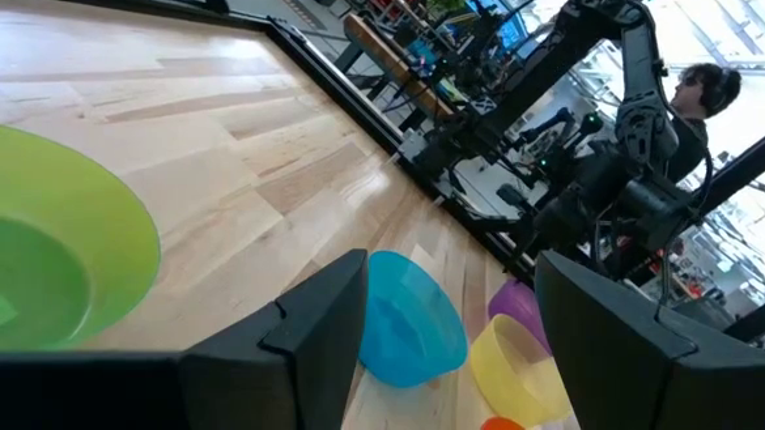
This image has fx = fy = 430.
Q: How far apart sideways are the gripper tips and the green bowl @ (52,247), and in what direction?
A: Left 8.1 in.
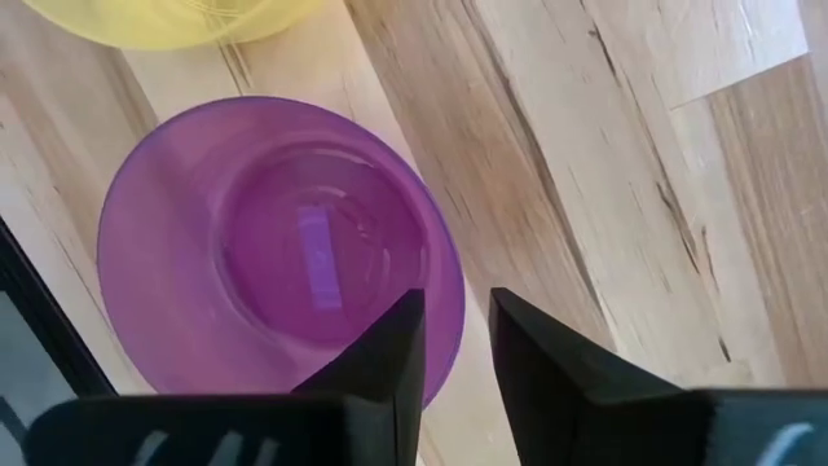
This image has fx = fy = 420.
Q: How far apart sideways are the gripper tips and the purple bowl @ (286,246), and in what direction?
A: Left 2.6 in.
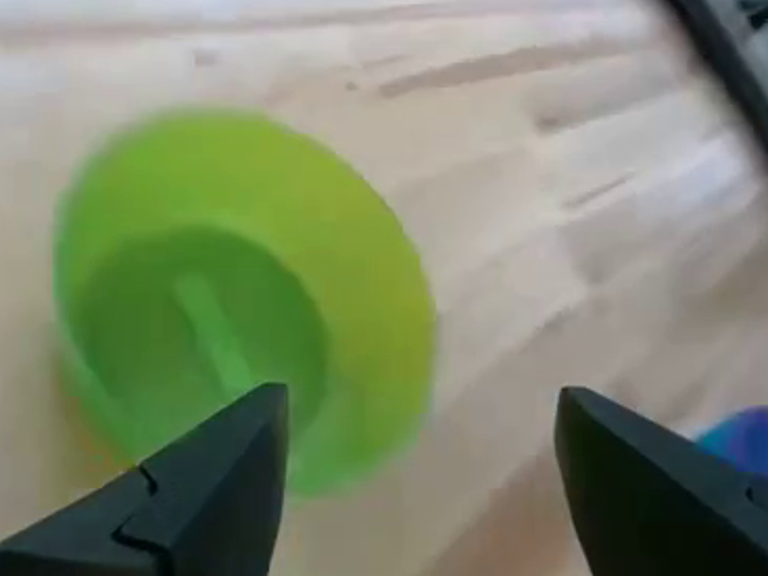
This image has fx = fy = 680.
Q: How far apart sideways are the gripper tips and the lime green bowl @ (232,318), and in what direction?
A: Left 2.4 in.
